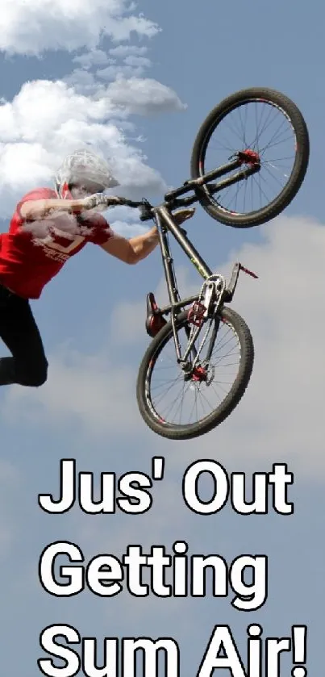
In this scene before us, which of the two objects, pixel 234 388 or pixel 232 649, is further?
pixel 232 649

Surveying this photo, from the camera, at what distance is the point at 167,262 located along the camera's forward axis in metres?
11.8

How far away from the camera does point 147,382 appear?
12.1 meters

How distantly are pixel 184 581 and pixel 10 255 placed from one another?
4257 mm

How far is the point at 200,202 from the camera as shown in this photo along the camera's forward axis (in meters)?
12.2

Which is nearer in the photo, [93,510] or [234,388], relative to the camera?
[234,388]

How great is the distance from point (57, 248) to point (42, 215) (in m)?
0.48

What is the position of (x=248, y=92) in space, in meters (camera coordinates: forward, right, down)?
(11.82, 0.87, -2.47)

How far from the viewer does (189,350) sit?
11227 millimetres

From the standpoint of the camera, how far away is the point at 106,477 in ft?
44.8

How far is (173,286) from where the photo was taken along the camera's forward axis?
38.7 feet

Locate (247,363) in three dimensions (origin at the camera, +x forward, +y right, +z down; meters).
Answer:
(10.79, 0.78, 0.23)

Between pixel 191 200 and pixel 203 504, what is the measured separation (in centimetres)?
331

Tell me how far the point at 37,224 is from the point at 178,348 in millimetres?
1813

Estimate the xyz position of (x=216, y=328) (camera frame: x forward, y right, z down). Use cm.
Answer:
(1116, 51, -9)

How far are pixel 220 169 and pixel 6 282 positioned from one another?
2.43 m

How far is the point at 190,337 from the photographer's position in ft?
37.1

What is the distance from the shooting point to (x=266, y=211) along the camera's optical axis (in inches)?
452

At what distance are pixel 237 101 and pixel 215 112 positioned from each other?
350 mm

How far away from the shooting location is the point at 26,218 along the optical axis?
37.2ft
